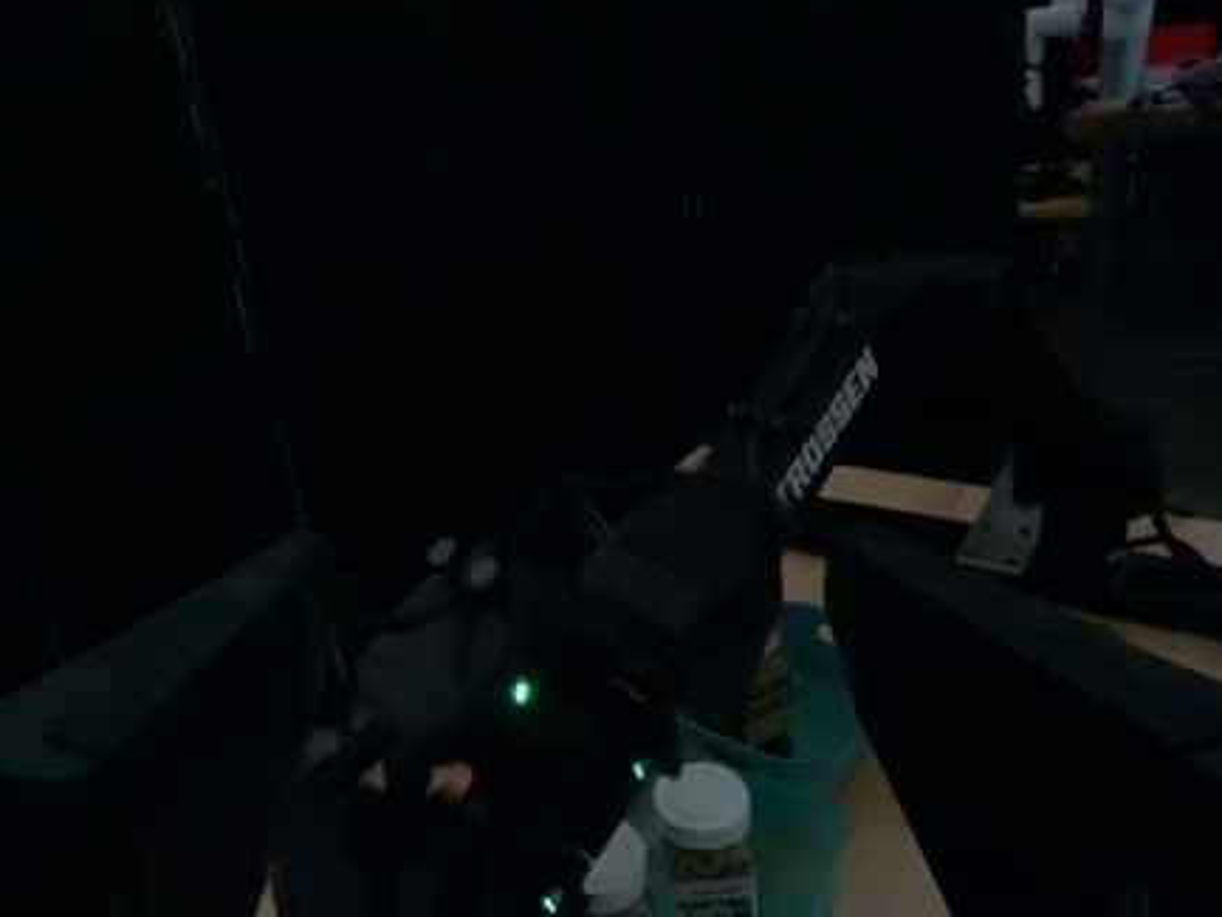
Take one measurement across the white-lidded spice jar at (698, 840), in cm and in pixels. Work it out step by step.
True span ≈ 3.7 cm
Opposite edges: (665, 843), (746, 837)
Span in pixels = √((746 − 665)² + (843 − 837)²) = 81 px
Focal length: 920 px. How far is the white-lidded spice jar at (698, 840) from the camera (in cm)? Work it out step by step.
Depth = focal length × true span ÷ span in pixels = 920 × 3.7 ÷ 81 = 42.0 cm
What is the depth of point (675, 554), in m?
0.36
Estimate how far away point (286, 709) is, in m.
0.09
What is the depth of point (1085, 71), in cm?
237.8
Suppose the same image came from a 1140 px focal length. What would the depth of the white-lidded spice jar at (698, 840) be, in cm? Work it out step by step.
Depth = focal length × true span ÷ span in pixels = 1140 × 3.7 ÷ 81 = 52.1 cm
